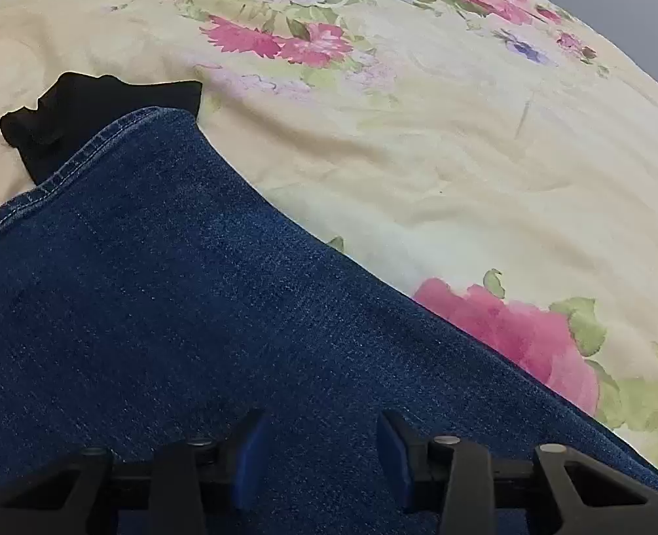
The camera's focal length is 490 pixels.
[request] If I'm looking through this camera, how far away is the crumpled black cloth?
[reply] Estimated at 25.5 centimetres.
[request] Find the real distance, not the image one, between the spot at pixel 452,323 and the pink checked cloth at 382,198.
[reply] I can't tell, because I don't see any pink checked cloth.
